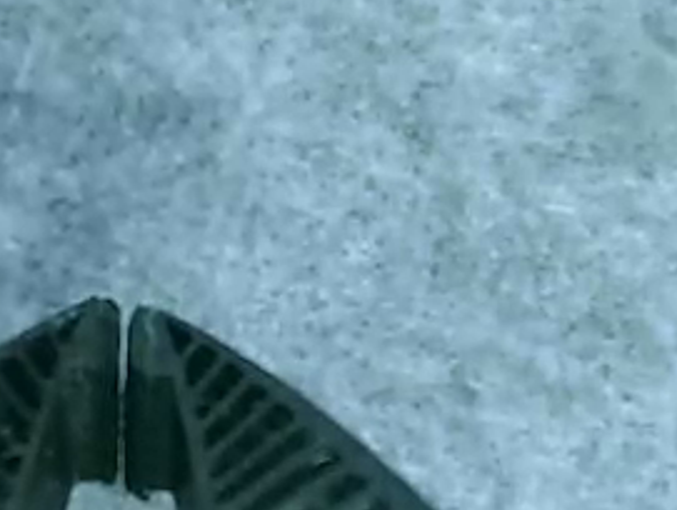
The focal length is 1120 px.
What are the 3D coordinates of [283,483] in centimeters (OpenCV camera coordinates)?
(-0.5, 1.9, 10.0)

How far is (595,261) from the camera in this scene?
14.8 cm

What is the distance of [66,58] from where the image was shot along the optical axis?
13.0cm

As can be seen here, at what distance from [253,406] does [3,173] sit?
4.3 centimetres

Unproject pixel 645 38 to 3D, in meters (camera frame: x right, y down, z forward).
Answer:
(0.039, -0.028, 0.150)

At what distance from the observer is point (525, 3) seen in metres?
0.146

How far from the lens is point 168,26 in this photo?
0.436 ft

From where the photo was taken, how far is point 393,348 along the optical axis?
14.1cm

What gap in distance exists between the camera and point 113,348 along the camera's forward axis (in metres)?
0.119

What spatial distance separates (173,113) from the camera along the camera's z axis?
0.133 metres

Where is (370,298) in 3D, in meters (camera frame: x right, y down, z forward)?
(0.004, 0.005, 0.140)

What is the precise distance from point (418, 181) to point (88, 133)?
0.041 meters

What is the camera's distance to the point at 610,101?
5.85 inches

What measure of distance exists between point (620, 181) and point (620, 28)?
20 mm

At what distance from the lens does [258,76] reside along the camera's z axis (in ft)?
0.447
